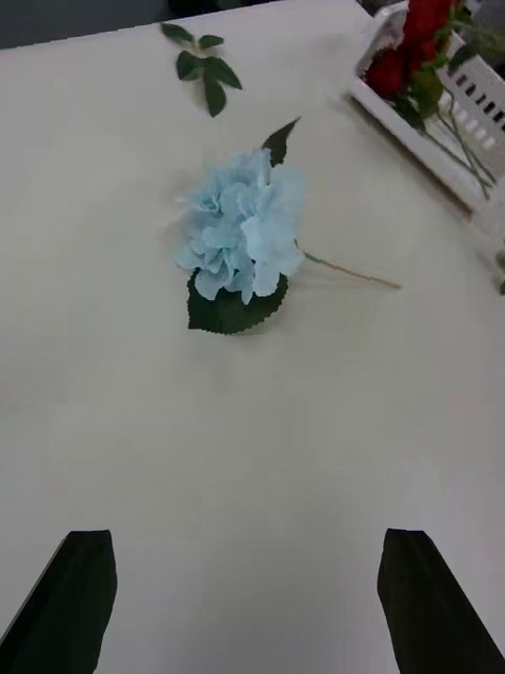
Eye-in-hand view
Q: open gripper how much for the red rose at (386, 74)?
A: 2.4 inches
